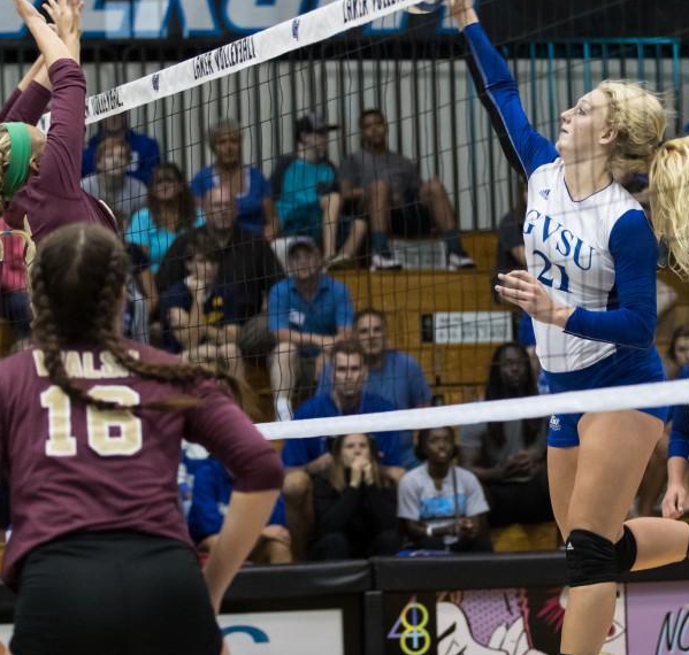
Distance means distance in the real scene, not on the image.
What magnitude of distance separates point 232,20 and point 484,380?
352cm

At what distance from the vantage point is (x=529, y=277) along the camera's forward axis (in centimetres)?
533

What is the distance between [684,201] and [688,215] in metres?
0.04

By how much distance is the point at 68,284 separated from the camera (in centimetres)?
384

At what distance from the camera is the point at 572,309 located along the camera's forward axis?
5380 mm

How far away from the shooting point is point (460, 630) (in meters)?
9.60

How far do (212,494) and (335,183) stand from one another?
7.27ft

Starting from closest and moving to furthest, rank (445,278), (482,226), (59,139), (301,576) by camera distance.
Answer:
(59,139) → (301,576) → (445,278) → (482,226)

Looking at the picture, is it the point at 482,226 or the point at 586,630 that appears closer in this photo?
the point at 586,630

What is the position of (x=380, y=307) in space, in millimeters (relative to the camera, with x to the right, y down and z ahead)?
(211, -119, 11180)

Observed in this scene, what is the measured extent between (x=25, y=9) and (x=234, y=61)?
0.92m

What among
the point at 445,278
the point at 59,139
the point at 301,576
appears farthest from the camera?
the point at 445,278

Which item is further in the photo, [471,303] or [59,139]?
[471,303]

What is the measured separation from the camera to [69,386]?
3771 millimetres

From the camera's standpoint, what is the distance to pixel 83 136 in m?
5.39

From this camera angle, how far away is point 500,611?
9.65m

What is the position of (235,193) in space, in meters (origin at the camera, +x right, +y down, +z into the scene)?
(-0.65, -0.79, 11.13)

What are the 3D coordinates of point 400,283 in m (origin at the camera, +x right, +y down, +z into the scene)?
(0.35, -0.27, 11.63)

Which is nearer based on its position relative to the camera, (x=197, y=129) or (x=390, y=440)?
(x=390, y=440)

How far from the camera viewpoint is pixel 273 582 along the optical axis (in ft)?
30.9

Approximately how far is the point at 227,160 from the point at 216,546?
7422 mm

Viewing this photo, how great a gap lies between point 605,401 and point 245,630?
4.70 metres

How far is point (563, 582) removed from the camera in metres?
9.70
